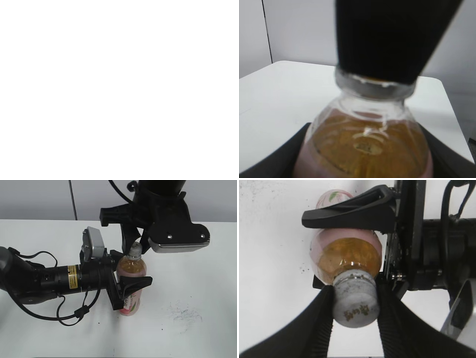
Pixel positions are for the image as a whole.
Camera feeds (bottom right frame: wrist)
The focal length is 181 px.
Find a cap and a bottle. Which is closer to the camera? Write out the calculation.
Cap: at (355, 300), depth ≈ 10.0 cm
Bottle: at (346, 260), depth ≈ 12.6 cm
Depths: 10.0 < 12.6
Closer: cap
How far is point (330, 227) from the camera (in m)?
0.137
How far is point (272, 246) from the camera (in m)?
0.301
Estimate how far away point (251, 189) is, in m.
0.258
